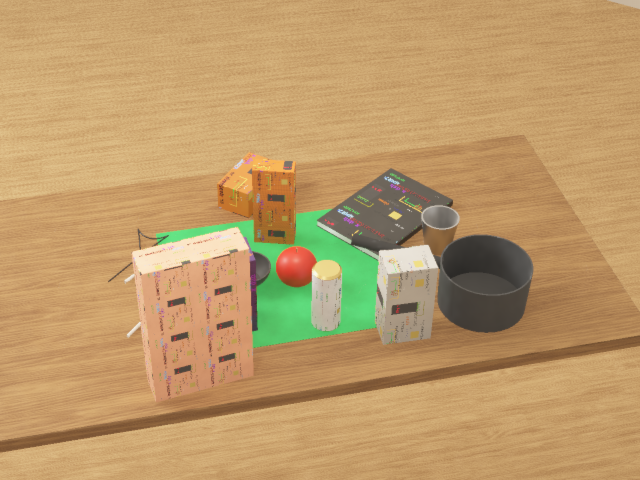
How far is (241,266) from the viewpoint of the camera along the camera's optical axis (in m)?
1.757

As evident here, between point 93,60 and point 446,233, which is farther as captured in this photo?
point 93,60

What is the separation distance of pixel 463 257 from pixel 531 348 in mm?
228

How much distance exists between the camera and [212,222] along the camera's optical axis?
2.251m

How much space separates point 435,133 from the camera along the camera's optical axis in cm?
383.2

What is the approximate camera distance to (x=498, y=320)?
2.000 m

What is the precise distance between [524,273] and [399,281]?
298 millimetres

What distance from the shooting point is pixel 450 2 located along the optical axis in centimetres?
456.5

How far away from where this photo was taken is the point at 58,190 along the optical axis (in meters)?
3.553

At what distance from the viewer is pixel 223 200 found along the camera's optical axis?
2268mm

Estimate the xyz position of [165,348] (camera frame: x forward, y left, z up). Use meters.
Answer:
(1.806, 0.253, -0.177)

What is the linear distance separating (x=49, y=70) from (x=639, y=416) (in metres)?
2.475

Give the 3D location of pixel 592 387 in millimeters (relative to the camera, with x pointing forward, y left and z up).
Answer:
(2931, -724, -392)

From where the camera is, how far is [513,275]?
2.101 m

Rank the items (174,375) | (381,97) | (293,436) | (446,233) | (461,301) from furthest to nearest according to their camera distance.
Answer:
(381,97)
(293,436)
(446,233)
(461,301)
(174,375)

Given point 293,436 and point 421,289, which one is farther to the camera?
point 293,436

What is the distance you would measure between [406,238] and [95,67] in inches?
89.27
